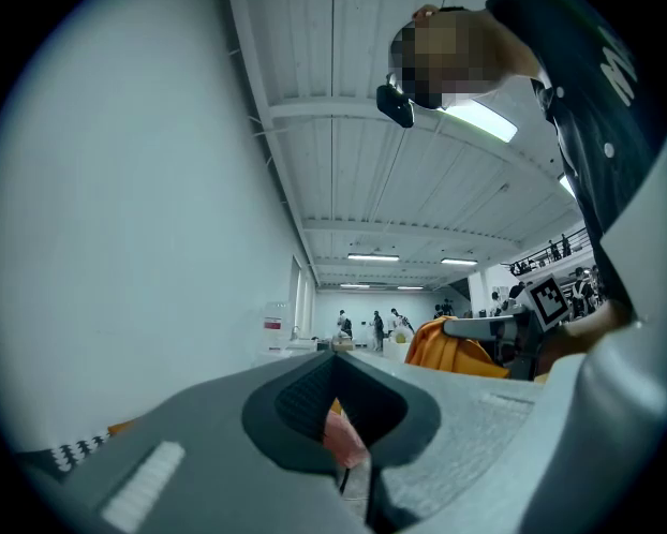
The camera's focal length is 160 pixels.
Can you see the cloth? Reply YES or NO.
YES
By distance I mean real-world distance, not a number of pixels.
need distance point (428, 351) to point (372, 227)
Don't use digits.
two hundred seventy-four centimetres
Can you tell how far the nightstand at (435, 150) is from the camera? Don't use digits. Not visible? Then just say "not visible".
not visible
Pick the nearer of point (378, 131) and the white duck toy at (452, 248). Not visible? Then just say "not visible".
not visible
